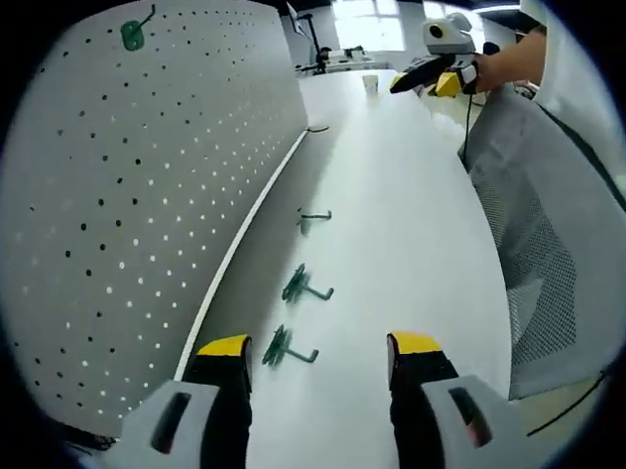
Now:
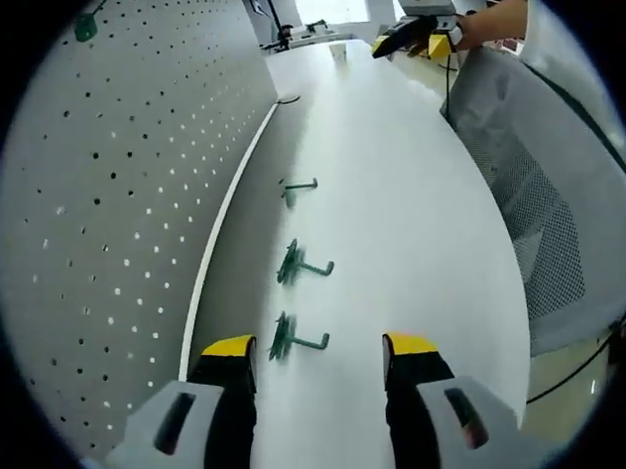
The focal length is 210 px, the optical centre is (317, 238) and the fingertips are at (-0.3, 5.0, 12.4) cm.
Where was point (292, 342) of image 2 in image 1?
[285, 352]
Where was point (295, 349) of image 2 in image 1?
[287, 359]
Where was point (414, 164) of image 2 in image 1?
[423, 203]
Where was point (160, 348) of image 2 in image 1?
[159, 357]
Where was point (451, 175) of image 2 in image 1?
[458, 216]
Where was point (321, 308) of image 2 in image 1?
[318, 327]
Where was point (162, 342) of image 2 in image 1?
[161, 351]
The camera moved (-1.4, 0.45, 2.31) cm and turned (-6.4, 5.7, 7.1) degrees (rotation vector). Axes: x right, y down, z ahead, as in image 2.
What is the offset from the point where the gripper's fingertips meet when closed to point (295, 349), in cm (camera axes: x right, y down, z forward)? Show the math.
Same point in image 1: (287, 359)
Lens distortion: significant, but it mostly cancels in the depth
Without the rotation = (287, 359) rotated by (6.4, -5.7, -7.1) degrees = (281, 335)
Disparity in x = 281 - 295 = -14 px
Pixels from centre = 281 - 317 = -36 px
Depth = (focal length * move right - pixels from centre * move ahead) / disparity = (210 * (-1.4) - (-36) * 2.31) / (-14) = (-294 - (-83.16)) / (-14) = -210.84 / (-14) = 15.1 cm
Right of the camera ~ -1.8 cm
Down from the camera ~ 8.8 cm
From the fingertips = (right, down, depth) - fingertips = (-1.8, 8.8, 15.1) - (-0.3, 5.0, 12.4) = (-1.5, 3.8, 2.7) cm
Between the fingers? no
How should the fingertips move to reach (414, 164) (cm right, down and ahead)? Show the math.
Same point in image 1: (423, 203)
Lens distortion: significant, but it mostly cancels in the depth
Without the rotation = (423, 203) rotated by (6.4, -5.7, -7.1) degrees = (394, 169)
Disparity in x = 394 - 414 = -20 px
Pixels from centre = 394 - 317 = 77 px
Depth = (focal length * move right - pixels from centre * move ahead) / disparity = (210 * (-1.4) - 77 * 2.31) / (-20) = (-294 - 177.87) / (-20) = -471.87 / (-20) = 23.6 cm
Right of the camera ~ 12.3 cm
Down from the camera ~ -9.6 cm
From the fingertips = (right, down, depth) - fingertips = (12.3, -9.6, 23.6) - (-0.3, 5.0, 12.4) = (12.6, -14.6, 11.2) cm
Between the fingers? no
